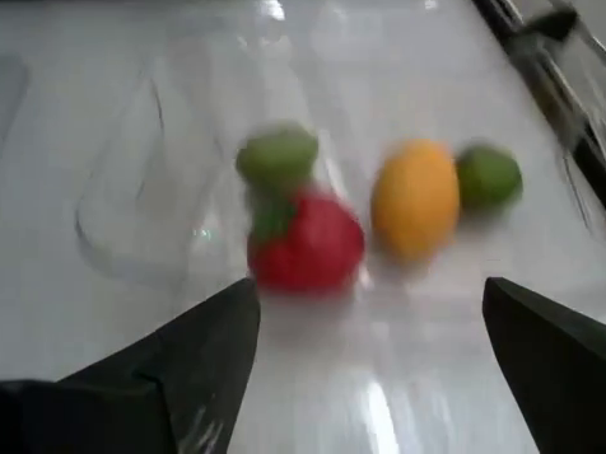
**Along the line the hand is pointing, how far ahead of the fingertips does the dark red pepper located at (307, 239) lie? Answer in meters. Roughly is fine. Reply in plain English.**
In the pointing direction, the distance still to close between the jaws and the dark red pepper located at (307, 239) is 0.11 meters.

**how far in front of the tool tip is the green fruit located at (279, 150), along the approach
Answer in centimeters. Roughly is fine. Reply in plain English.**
In the pointing direction, the distance still to close between the jaws and the green fruit located at (279, 150) is 18 centimeters.

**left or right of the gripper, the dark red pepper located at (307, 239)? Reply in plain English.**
To center on the dark red pepper located at (307, 239), the arm must translate left.

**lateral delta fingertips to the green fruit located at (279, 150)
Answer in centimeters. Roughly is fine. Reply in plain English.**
The arm's lateral step to align the jaws with the green fruit located at (279, 150) is 5 centimeters left.

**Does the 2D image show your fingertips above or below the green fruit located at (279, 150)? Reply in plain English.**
The fingertips appear below the green fruit located at (279, 150) in the 2D image.

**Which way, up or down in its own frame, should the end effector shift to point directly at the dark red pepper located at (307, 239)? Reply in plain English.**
In the tool frame, pointing straight at the dark red pepper located at (307, 239) requires the gripper to move down.

